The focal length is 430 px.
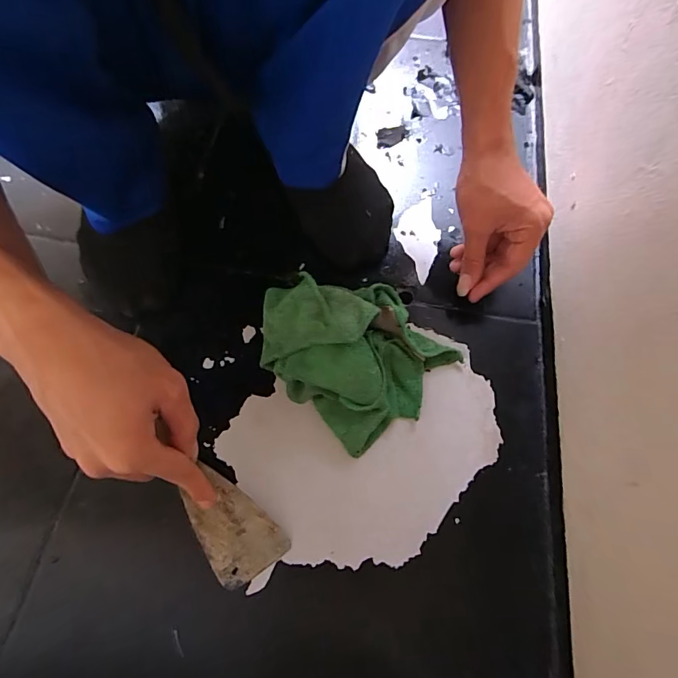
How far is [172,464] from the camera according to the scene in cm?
28.3

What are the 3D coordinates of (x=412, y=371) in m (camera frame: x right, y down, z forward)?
(0.069, 0.030, 0.401)

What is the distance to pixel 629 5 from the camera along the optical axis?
343 millimetres

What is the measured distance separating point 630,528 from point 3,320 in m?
0.395

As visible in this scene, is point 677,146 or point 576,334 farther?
point 576,334

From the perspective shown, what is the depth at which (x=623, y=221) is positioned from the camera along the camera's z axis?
1.014 ft

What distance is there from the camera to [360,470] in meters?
0.381

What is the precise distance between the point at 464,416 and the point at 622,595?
0.169m

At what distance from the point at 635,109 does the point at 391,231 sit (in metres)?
0.233

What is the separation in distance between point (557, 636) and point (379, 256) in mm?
369

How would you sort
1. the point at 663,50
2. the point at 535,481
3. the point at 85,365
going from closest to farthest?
the point at 85,365 → the point at 663,50 → the point at 535,481

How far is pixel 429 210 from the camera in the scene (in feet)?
1.609

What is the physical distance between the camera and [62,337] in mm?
241

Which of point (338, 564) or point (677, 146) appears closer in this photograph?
point (677, 146)

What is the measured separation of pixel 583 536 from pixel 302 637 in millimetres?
224

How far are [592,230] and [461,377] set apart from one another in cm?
16.8

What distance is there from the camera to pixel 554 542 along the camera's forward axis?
0.347 meters

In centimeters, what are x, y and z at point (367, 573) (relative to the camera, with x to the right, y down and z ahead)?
(2.3, 19.0, 34.4)

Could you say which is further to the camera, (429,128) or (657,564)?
(429,128)

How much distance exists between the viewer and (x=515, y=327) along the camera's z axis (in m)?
0.447

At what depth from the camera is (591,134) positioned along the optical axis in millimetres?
380

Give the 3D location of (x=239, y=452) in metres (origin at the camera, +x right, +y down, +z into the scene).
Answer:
(-0.089, 0.102, 0.383)

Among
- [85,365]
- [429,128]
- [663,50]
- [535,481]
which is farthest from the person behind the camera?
[429,128]
